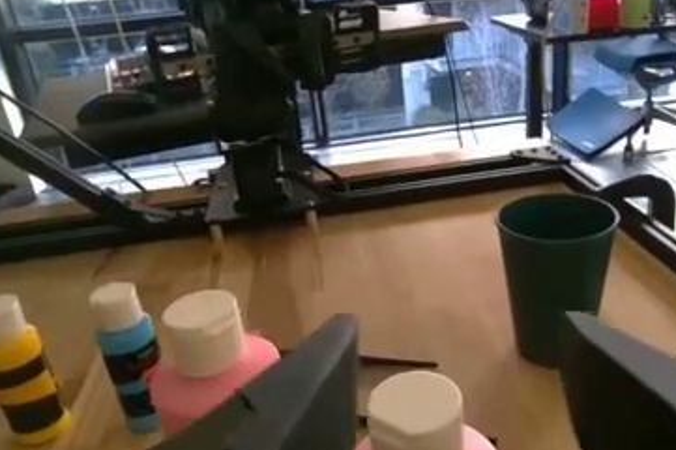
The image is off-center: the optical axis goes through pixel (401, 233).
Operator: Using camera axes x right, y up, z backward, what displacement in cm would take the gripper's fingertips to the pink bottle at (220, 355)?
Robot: -8.1, -2.7, -11.1
